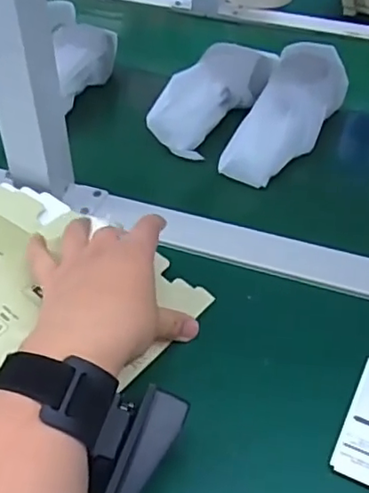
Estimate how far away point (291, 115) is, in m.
0.560
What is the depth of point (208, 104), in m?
0.573
